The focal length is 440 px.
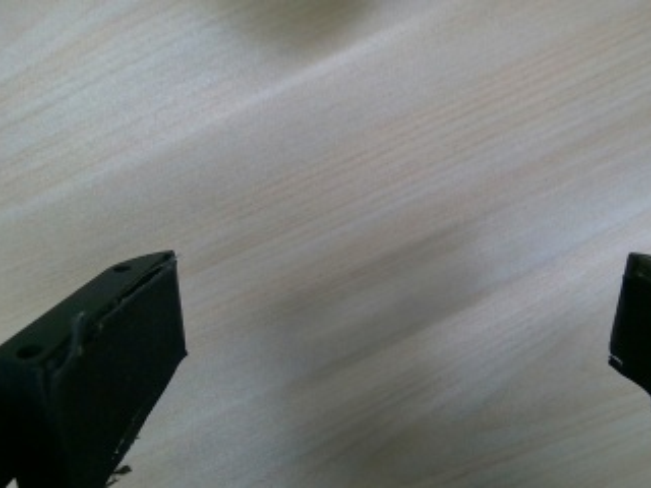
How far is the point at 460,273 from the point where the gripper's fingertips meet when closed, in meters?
0.030

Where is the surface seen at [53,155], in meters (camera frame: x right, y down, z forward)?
(-0.079, -0.026, 0.133)

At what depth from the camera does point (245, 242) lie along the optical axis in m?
0.133

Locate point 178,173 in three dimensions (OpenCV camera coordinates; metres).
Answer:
(-0.043, -0.021, 0.133)

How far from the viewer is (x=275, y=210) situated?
0.132m

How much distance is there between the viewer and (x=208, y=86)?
5.17 inches

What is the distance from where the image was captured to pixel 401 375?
0.133 m

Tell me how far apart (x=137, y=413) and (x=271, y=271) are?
0.198 ft

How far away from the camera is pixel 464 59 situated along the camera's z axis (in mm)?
129

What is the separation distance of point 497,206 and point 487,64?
4.3 cm

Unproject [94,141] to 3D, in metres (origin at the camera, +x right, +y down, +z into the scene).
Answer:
(-0.067, -0.030, 0.133)

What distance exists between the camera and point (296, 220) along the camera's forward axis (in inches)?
5.21

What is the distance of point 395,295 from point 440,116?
0.055m

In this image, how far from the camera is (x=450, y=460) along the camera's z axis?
13.4 centimetres

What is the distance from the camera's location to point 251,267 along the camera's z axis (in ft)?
0.436

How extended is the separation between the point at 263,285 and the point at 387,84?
0.231 feet

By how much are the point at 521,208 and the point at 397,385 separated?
0.066 metres

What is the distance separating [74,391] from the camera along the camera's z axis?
6.3 centimetres

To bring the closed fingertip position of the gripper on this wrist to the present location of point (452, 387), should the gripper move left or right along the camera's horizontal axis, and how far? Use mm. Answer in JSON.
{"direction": "right", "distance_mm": 22}

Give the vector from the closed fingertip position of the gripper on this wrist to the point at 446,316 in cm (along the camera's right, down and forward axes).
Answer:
(1.9, 1.4, 2.0)

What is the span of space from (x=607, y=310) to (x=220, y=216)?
0.122 metres

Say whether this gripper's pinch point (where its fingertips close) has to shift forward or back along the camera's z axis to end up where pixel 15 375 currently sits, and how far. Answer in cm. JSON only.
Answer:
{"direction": "back", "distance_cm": 5.4}
